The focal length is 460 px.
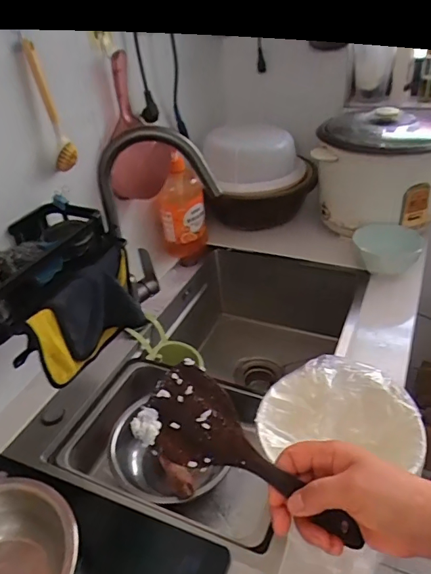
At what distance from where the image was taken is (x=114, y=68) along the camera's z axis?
0.84 meters

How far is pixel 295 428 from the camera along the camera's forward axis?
0.63 metres

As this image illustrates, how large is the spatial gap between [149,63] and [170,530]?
885 millimetres

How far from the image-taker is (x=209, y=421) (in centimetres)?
37.5

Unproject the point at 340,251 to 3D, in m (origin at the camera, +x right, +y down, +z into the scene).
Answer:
(0.292, -0.084, 1.076)

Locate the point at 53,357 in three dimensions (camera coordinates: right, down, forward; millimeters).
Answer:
(-212, 93, 601)

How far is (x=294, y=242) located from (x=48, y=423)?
682 mm

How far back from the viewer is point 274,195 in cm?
117.2

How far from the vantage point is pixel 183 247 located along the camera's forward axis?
3.690ft

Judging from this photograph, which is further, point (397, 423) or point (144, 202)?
point (144, 202)

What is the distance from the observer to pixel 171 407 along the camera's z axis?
367 millimetres

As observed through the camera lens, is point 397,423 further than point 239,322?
No

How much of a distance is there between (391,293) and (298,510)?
75.8 centimetres

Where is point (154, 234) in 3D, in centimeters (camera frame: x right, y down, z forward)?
(-14.2, -12.2, 107.3)

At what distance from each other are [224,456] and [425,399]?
1536 mm

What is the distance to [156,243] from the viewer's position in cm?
108.4

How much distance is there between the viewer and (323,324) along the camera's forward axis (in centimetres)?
116.6

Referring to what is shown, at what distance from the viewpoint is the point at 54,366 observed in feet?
2.00

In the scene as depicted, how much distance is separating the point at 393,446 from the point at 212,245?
719 mm

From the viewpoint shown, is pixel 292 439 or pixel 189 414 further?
pixel 292 439

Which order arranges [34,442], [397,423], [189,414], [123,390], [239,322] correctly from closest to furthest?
[189,414] → [397,423] → [34,442] → [123,390] → [239,322]

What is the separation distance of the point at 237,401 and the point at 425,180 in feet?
2.28

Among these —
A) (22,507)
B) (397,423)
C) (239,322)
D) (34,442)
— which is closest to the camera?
(22,507)
